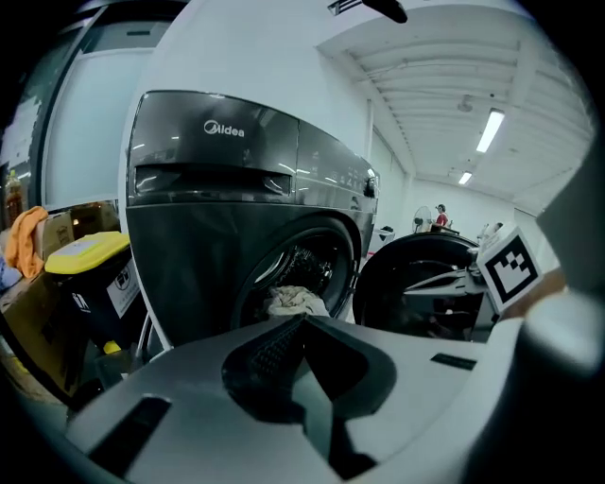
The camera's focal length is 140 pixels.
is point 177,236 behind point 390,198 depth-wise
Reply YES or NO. NO
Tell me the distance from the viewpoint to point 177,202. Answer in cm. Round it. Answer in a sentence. I'd estimate 12 centimetres.
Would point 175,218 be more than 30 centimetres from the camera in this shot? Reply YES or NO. NO
